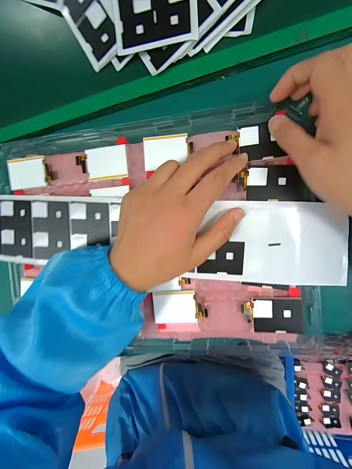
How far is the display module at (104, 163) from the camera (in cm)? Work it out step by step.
Edge pixels: (86, 165), (127, 161)
True size ≈ 4.6 cm
Apparent size = √((127 − 86)² + (165 − 161)²) = 41 px
Focal length ≈ 210 px
Depth = focal length × true size / apparent size = 210 × 4.6 / 41 = 23.6 cm
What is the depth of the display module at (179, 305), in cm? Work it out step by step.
Edge pixels: (154, 318), (205, 314)
True size ≈ 5.7 cm
Apparent size = √((205 − 154)² + (318 − 314)²) = 51 px
Depth = focal length × true size / apparent size = 210 × 5.7 / 51 = 23.5 cm
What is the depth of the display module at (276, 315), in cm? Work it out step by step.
Edge pixels: (242, 311), (302, 311)
True size ≈ 6.2 cm
Apparent size = 302 − 242 = 60 px
Depth = focal length × true size / apparent size = 210 × 6.2 / 60 = 21.7 cm
